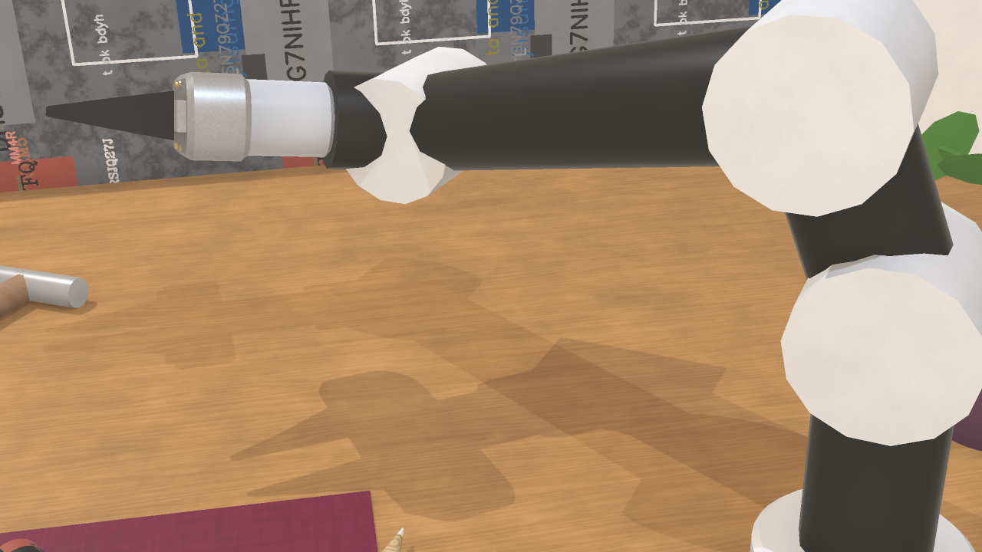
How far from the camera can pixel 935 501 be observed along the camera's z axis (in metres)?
0.595

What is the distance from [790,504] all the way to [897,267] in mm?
200

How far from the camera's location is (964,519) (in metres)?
0.710

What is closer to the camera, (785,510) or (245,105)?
(785,510)

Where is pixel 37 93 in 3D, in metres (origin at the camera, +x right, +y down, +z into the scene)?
(-0.487, -0.196, 1.250)

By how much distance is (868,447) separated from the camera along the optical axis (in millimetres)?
574

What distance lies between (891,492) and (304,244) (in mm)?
682

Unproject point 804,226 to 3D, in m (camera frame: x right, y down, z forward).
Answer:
(0.149, -0.023, 0.552)

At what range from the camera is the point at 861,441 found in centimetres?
57.5

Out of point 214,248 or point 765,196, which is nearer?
point 765,196

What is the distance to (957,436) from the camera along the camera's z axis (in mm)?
784

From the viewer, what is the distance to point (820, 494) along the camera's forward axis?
605mm

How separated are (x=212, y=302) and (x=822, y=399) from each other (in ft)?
1.999

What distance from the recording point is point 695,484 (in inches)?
29.51

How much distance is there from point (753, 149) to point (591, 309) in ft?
1.543

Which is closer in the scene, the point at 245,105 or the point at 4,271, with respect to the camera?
the point at 245,105

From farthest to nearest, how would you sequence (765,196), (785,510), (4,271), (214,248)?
1. (214,248)
2. (4,271)
3. (785,510)
4. (765,196)

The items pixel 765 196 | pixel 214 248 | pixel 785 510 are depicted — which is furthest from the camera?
pixel 214 248

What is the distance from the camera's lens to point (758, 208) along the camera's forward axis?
1189 mm

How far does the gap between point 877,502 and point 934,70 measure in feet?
0.705

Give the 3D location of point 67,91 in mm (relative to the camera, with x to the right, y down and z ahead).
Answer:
(-457, -199, 1255)

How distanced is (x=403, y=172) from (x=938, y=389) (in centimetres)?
41.2

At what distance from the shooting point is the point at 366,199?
48.73 inches
